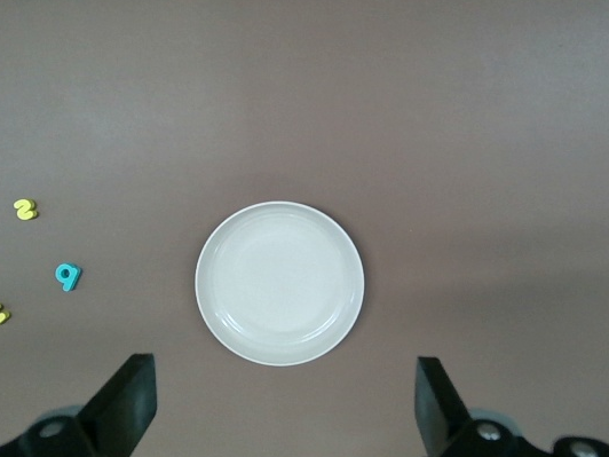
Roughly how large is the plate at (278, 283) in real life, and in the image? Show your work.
Physical size ~ 19.8 cm
Opposite edges: (196, 284), (363, 284)
Size in pixels = 363 - 196 = 167 px
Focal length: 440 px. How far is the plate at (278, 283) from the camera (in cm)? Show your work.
Distance from the camera = focal length * physical size / size in pixels = 440 * 19.8 / 167 = 52.2 cm
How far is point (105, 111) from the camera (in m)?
0.527
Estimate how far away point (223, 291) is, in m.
0.540
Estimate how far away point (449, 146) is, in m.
0.527
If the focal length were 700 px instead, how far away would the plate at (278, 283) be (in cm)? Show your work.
Distance from the camera = focal length * physical size / size in pixels = 700 * 19.8 / 167 = 83.0 cm
